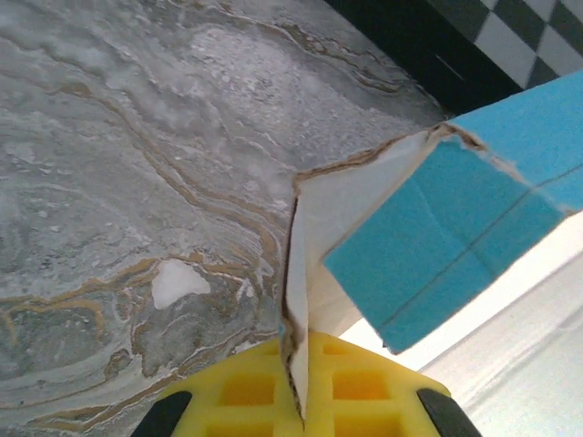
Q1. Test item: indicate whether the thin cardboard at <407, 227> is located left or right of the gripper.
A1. Right

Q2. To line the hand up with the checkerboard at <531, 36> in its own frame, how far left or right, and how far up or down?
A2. 0.147 meters to the right / 0.079 meters up

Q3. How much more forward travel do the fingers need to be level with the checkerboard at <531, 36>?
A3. Roughly 0.187 meters

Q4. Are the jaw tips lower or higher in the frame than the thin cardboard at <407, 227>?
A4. Lower

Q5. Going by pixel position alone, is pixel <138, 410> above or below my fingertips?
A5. Below

